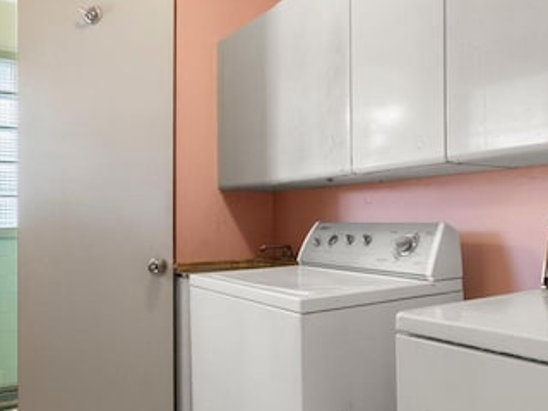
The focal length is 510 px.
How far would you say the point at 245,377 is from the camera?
59.1 inches

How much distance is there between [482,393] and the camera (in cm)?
92

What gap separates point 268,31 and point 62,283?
1.31m

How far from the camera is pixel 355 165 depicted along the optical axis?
5.57 ft

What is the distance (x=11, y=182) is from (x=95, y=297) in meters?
1.51

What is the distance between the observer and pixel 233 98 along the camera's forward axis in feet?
7.56

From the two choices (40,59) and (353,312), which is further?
(40,59)

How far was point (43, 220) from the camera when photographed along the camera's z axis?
1.99 metres

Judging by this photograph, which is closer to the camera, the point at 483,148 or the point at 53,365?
the point at 483,148

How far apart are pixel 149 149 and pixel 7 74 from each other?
168 centimetres

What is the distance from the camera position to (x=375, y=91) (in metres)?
1.63

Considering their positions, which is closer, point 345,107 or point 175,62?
point 345,107

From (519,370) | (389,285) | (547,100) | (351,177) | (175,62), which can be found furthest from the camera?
(175,62)

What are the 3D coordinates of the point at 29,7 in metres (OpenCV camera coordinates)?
(-0.98, -0.79, 2.04)

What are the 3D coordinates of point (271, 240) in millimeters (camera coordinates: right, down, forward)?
(-20, 188, 2627)

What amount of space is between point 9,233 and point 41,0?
1.53 metres

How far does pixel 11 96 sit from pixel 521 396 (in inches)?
126

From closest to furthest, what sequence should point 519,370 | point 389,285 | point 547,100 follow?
point 519,370 → point 547,100 → point 389,285

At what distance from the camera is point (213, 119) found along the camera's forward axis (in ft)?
8.08

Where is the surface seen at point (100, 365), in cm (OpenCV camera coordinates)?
(-70, 65, 196)

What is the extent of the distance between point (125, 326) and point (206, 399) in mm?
476

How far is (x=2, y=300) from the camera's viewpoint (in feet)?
9.57

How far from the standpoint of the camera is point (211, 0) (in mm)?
2534
